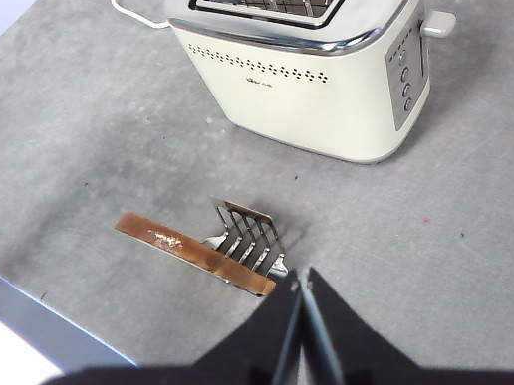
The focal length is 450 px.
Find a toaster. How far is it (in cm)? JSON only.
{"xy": [305, 85], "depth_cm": 41.5}
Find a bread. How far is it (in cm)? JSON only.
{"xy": [190, 251], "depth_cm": 36.4}
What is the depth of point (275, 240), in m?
0.493
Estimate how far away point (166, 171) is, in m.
0.591
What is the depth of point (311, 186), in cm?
51.9
